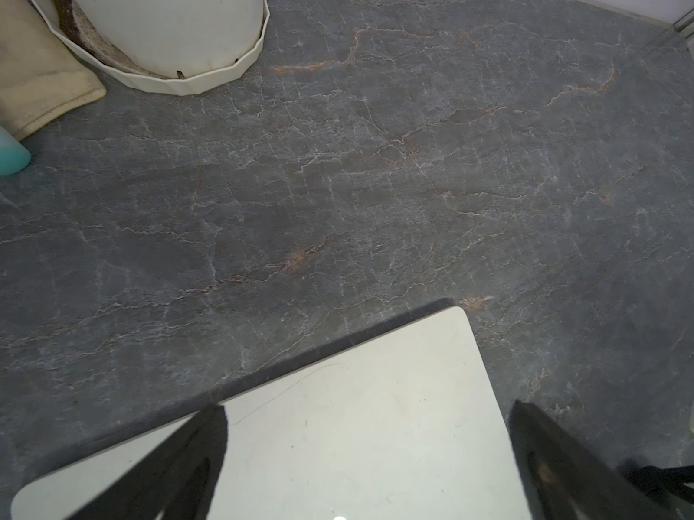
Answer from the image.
How much left-right adjustment before the fingers are lined up with the white pot @ x=186, y=37?
Left 0.123 m.
Along the approach direction, how far must the gripper still advance to reach the white pot @ x=186, y=37?
0.185 m.
Determine the vertical component, in the gripper camera image, of the white pot @ x=186, y=37's offset from the gripper's pointing line.
Up 0.124 m.
